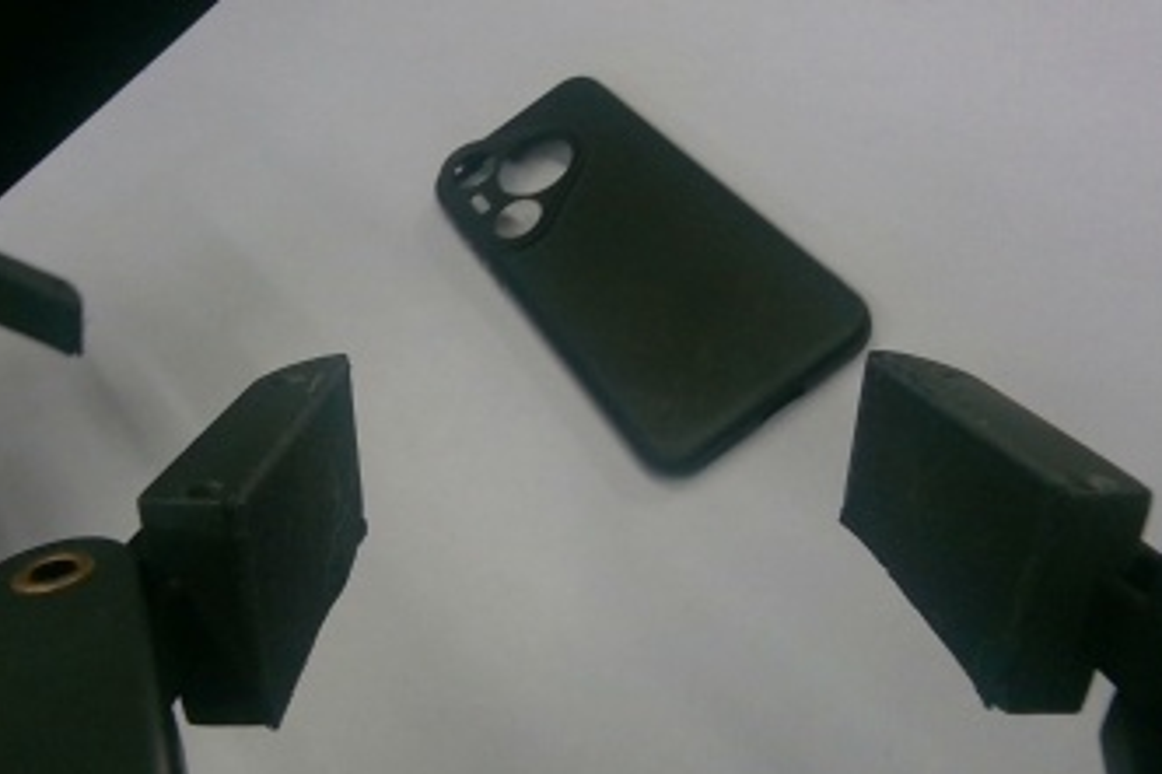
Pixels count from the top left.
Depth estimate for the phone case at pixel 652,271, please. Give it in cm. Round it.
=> The camera is 24 cm from the phone case at pixel 652,271.
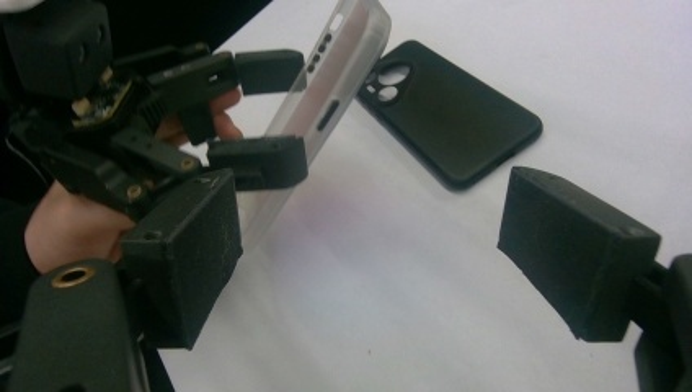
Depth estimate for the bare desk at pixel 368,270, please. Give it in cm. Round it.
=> The camera is 24 cm from the bare desk at pixel 368,270.
